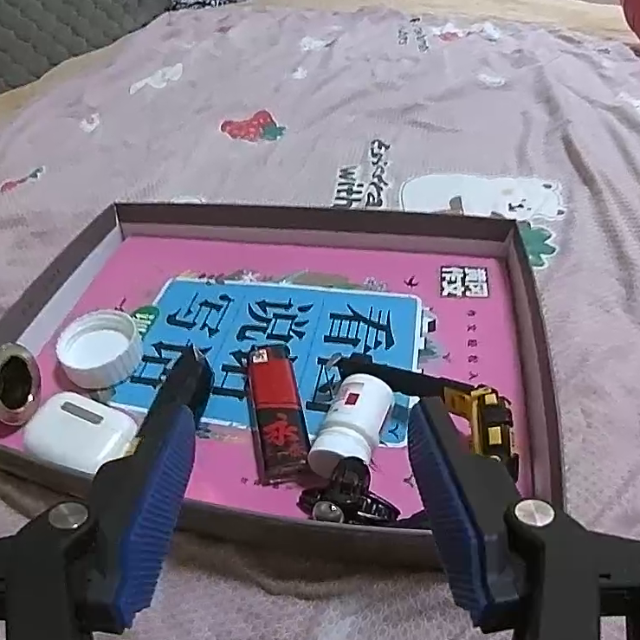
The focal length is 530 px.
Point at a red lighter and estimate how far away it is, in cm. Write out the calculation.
Position in the image: (274, 401)
Edge pixels: (250, 417), (302, 409)
Span in the image = √((302 - 250)² + (417 - 409)²) = 53 px
True span ≈ 2.5 cm
Distance = focal length × true span / span in the image = 530 × 2.5 / 53 = 25.0 cm
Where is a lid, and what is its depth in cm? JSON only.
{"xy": [100, 346], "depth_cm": 29.5}
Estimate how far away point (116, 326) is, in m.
0.304
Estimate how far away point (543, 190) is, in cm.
44.7
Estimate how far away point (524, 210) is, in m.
0.420
